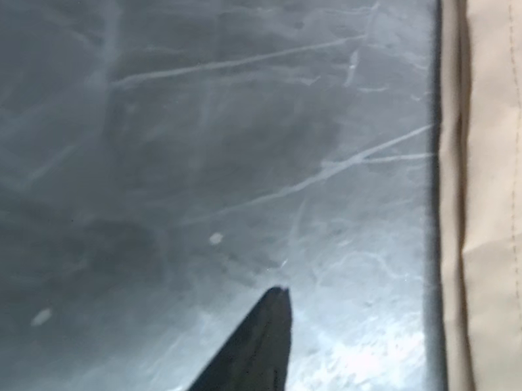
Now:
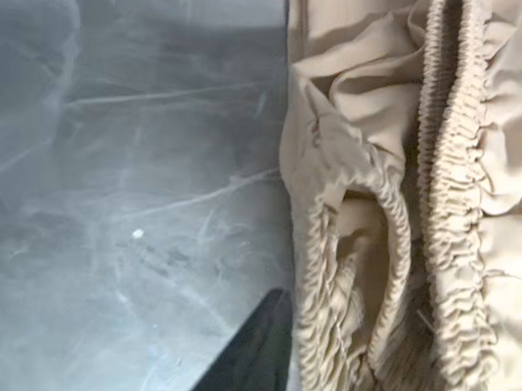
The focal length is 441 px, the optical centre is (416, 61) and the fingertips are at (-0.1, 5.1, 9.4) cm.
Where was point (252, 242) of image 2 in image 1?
[355, 241]
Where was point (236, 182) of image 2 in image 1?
[329, 167]
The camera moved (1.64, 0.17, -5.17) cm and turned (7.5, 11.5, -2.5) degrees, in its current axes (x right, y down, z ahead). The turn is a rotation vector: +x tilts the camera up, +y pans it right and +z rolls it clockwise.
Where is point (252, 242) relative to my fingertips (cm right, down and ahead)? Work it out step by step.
In image 1: (355, 241)
Lens distortion: small
With the camera's turn undone = (355, 241) rotated by (-7.5, -11.5, 2.5) degrees = (243, 320)
Parallax in y = 320 - 242 = 78 px
Pixels from centre = 320 - 61 = 259 px
Depth = (focal length * move down - pixels from centre * move ahead) / parallax = (441 * 0.17 - 259 * (-5.17)) / 78 = (74.97 - (-1339.03)) / 78 = 1414 / 78 = 18.1 cm
Right of the camera: about -6.7 cm
Down from the camera: about 7.0 cm
Offset = (right, down, depth) - fingertips = (-6.7, 7.0, 18.1) - (-0.1, 5.1, 9.4) = (-6.6, 1.9, 8.7) cm
Is that point where the fingertips would close? no
